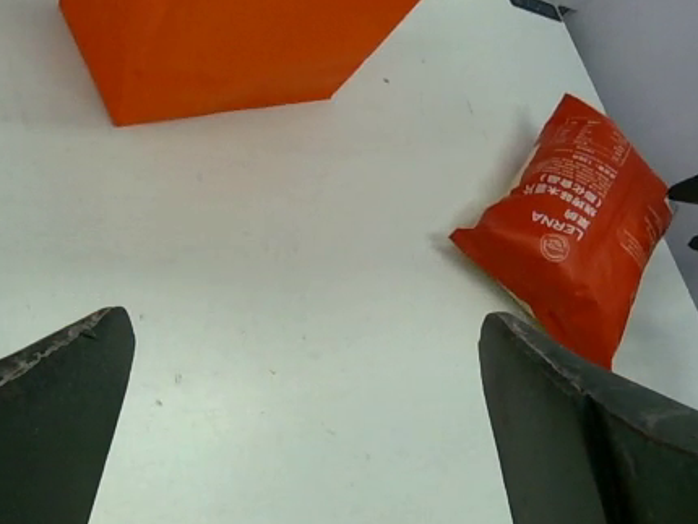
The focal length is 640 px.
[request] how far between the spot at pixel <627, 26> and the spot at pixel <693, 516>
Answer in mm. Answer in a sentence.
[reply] A string stretched from the spot at pixel <627, 26> to the spot at pixel <693, 516> would measure 979 mm.
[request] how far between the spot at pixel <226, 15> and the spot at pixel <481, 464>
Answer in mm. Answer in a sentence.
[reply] A string stretched from the spot at pixel <226, 15> to the spot at pixel <481, 464> would measure 371 mm.
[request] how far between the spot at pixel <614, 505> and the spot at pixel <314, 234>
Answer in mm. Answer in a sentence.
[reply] A string stretched from the spot at pixel <614, 505> to the spot at pixel <314, 234> would measure 427 mm.
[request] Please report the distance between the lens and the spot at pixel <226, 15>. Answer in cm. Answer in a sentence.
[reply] Seen from the camera, the spot at pixel <226, 15> lies at a depth of 38.5 cm.
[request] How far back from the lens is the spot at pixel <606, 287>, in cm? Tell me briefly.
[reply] The depth of the spot at pixel <606, 287> is 55.8 cm.
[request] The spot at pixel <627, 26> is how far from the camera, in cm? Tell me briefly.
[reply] The spot at pixel <627, 26> sits 90.2 cm from the camera.
